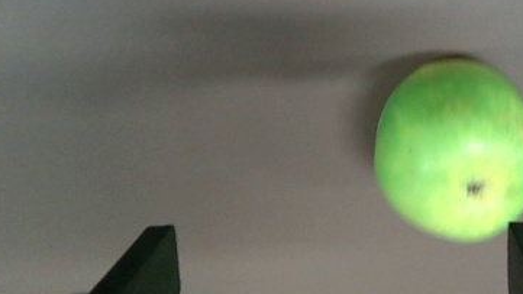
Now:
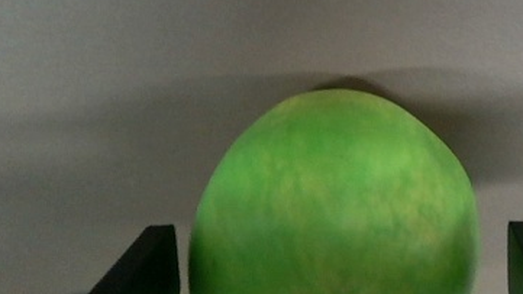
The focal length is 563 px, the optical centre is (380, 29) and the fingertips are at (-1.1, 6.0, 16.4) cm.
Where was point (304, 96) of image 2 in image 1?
[437, 63]
